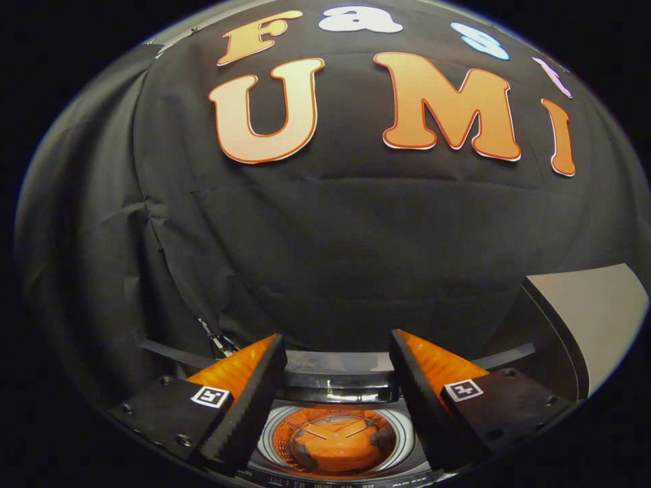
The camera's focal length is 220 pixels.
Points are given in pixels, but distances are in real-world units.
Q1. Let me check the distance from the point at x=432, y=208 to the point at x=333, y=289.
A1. 37.6 centimeters

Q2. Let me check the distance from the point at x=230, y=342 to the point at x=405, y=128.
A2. 103.8 centimeters

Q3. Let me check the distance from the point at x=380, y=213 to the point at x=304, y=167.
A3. 21.9 centimeters

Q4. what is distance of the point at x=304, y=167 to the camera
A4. 48.0 centimeters

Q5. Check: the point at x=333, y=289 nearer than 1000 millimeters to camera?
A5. yes

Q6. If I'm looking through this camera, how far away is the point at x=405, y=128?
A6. 39.0 centimeters

